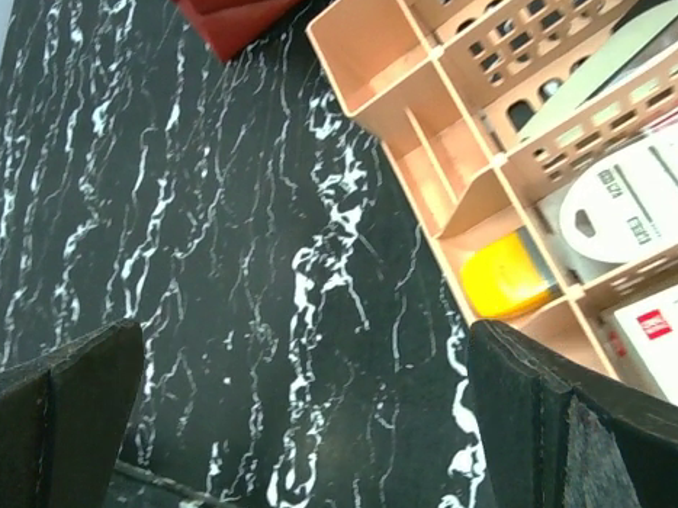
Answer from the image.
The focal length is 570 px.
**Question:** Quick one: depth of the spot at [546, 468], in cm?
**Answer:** 9.9 cm.

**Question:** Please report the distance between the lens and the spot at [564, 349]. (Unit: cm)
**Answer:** 33.1 cm.

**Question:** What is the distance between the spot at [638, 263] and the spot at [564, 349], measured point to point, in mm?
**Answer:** 88 mm.

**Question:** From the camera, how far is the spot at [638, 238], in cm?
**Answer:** 28.7 cm.

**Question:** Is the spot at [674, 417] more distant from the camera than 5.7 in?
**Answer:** No.

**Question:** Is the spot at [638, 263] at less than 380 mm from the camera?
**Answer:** Yes.

